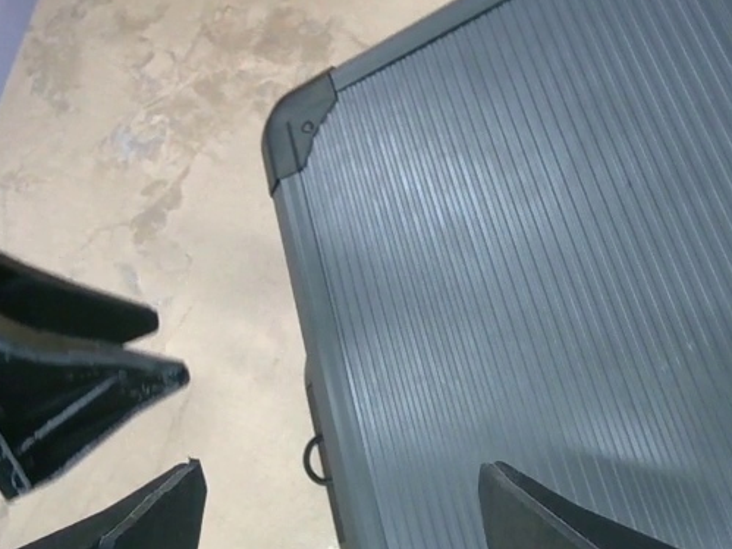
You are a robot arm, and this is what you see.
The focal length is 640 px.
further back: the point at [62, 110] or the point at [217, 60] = The point at [62, 110].
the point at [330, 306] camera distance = 27.8 centimeters.
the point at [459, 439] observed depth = 23.6 centimeters.
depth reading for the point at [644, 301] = 21.6 centimeters.
